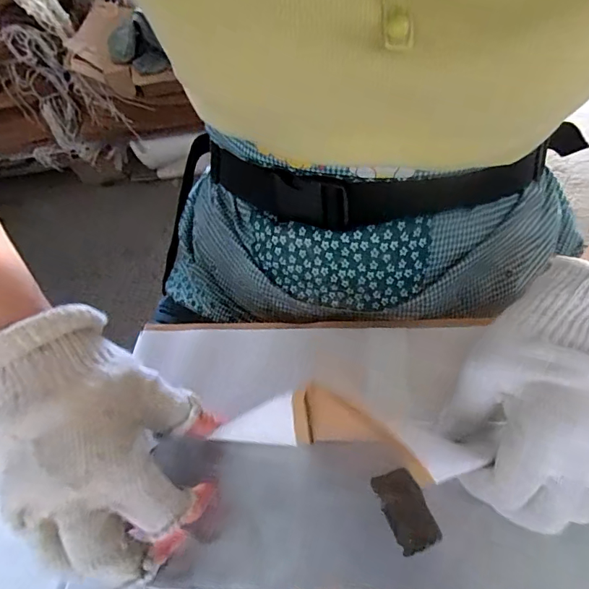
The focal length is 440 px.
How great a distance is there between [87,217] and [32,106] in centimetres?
31.7

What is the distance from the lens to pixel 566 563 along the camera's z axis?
0.218 m

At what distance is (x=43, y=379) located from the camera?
0.756ft

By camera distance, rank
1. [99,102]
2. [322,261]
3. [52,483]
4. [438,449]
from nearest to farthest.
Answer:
[52,483] < [438,449] < [322,261] < [99,102]

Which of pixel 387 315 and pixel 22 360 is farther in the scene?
pixel 387 315

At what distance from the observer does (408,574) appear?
0.230 metres

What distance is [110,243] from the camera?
1430mm

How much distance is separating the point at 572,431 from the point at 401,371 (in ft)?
0.371

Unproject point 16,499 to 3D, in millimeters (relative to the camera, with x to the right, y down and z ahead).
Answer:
(-135, 101, 225)

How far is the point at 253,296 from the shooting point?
1.185 feet

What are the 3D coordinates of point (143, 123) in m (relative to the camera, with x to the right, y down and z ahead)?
(-0.417, -0.475, 1.316)

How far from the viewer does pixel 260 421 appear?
249 mm

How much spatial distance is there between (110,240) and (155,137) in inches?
13.34

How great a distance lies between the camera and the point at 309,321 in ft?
1.099

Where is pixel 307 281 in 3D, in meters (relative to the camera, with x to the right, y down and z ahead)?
(0.011, -0.008, 0.320)

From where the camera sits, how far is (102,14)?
1414 millimetres

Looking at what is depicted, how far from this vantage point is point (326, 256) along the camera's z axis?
0.991 feet

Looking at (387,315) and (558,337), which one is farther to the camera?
(387,315)

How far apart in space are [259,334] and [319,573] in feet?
0.540

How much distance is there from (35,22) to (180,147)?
0.436 meters

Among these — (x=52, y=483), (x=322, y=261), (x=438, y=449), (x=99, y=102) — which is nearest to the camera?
(x=52, y=483)

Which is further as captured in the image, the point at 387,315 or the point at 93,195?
the point at 93,195

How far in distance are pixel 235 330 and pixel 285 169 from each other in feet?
0.412
